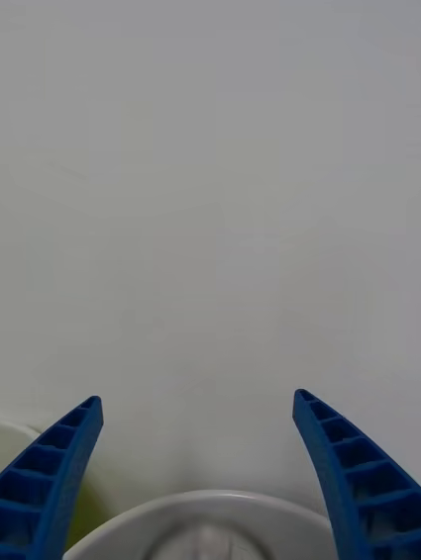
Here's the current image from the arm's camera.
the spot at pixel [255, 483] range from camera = 0.25m.
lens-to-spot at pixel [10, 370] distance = 0.28m.
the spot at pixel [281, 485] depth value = 0.24m.
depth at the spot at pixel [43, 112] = 0.25m.
